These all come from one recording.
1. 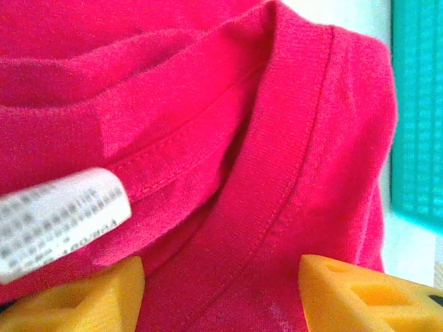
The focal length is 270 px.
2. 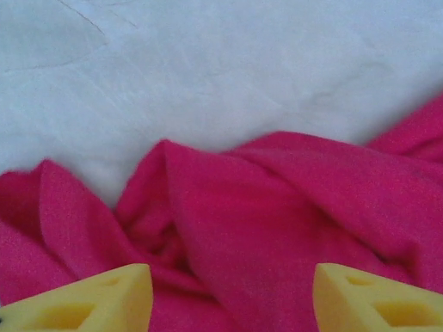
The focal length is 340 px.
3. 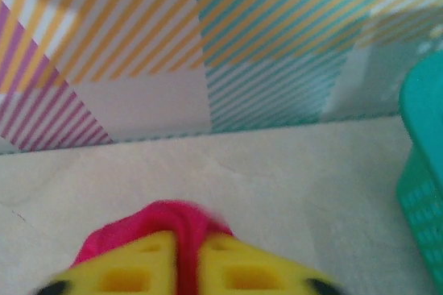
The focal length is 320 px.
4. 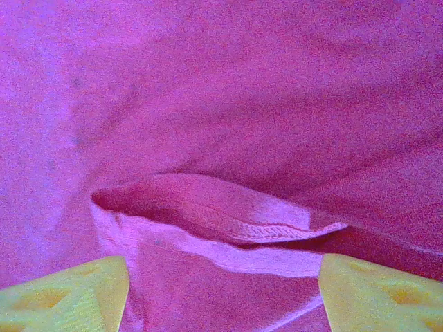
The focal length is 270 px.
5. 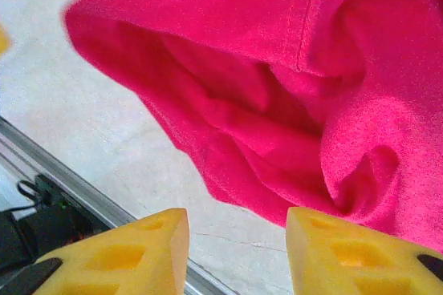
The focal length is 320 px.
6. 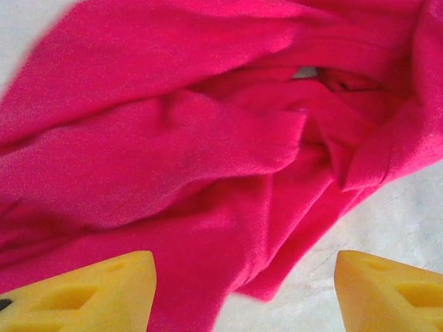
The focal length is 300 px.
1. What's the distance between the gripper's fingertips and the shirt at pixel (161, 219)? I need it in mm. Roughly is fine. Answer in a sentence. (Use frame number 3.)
The Euclidean distance from the gripper fingertips to the shirt at pixel (161, 219) is 13 millimetres.
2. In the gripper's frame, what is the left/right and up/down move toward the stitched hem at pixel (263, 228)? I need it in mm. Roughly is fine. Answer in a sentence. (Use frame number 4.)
Aiming the tool tip at the stitched hem at pixel (263, 228) without moving forward requires 16 millimetres right and 2 millimetres up.
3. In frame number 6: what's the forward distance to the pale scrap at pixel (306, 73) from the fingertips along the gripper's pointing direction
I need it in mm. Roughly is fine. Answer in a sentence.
The gripper's remaining advance to be level with the pale scrap at pixel (306, 73) is 154 millimetres.
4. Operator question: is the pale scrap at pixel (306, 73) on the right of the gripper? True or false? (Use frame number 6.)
true
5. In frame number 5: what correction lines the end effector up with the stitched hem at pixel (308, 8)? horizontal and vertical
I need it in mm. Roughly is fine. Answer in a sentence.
Before approaching the stitched hem at pixel (308, 8), the arm must first move 29 millimetres right and 52 millimetres up.
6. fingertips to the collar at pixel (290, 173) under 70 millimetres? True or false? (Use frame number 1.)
true
